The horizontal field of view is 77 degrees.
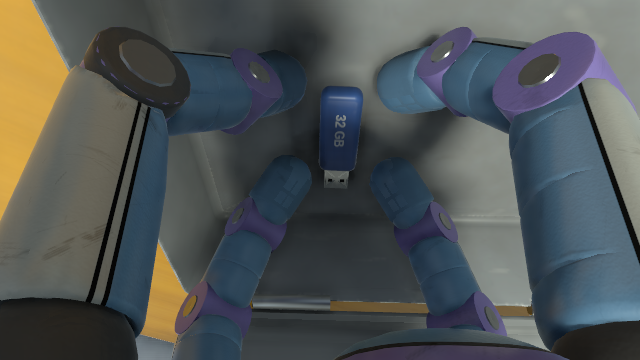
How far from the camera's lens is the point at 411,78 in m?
0.13

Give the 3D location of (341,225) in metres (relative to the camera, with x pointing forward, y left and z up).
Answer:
(0.233, -0.012, -0.026)

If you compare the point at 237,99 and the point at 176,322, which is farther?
the point at 176,322

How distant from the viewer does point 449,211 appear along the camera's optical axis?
22.8cm

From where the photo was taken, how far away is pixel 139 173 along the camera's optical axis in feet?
0.23

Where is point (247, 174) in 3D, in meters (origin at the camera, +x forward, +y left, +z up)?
(0.214, 0.038, 0.003)

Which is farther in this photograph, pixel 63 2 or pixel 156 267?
pixel 156 267

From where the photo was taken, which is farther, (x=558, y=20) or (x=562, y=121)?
(x=558, y=20)

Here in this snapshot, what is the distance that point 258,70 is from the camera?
4.94 inches

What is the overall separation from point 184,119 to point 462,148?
0.457 feet

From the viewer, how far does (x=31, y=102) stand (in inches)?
7.52

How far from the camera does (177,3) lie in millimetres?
151

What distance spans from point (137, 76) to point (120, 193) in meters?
0.03

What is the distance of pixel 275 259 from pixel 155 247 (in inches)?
6.02

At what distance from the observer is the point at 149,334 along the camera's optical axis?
0.38 metres

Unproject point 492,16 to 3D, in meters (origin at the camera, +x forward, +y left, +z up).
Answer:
(0.149, -0.063, 0.060)

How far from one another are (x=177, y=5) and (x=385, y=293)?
16.1 cm

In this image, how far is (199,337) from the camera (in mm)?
140

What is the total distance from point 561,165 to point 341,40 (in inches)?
4.29

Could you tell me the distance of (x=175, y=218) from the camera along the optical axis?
187 millimetres

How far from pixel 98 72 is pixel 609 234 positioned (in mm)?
93

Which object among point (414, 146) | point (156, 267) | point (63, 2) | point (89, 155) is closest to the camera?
point (89, 155)

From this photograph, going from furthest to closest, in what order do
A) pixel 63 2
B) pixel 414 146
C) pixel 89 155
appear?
pixel 414 146, pixel 63 2, pixel 89 155
